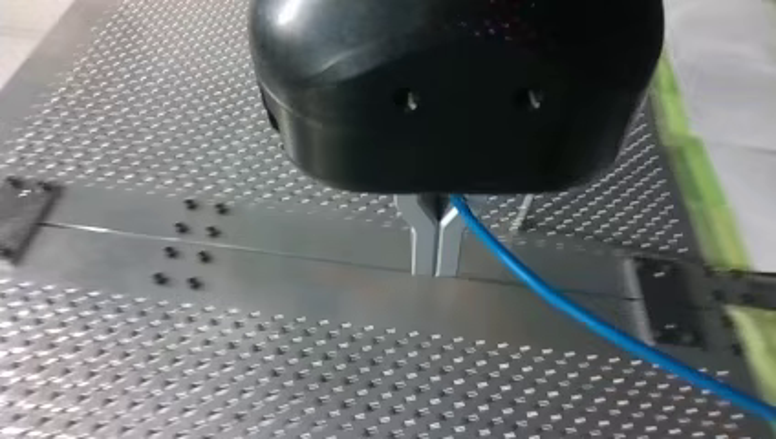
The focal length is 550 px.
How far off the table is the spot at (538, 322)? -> 0 mm
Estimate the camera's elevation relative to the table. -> 435 mm
